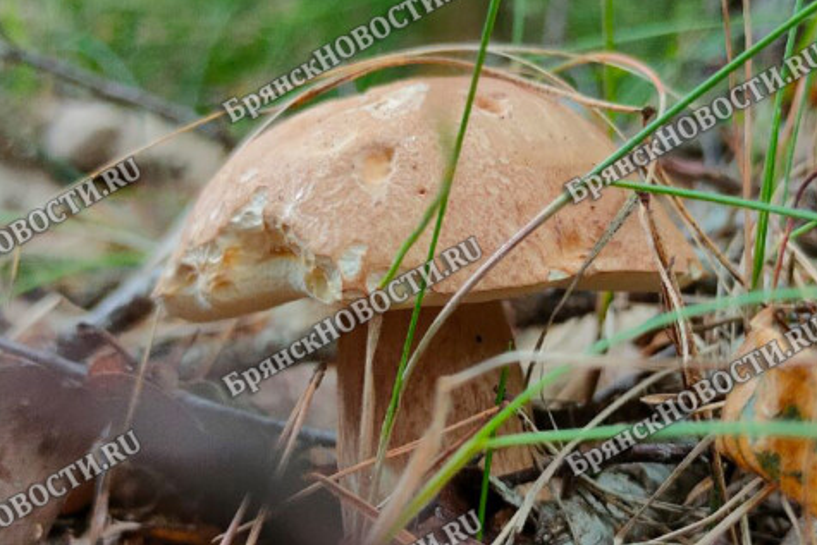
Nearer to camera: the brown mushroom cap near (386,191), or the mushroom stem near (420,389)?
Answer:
The brown mushroom cap is in front.
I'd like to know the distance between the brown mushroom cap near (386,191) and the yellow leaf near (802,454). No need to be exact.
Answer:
Estimated: 8 cm.
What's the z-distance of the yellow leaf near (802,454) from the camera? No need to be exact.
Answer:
Depth: 17 cm.
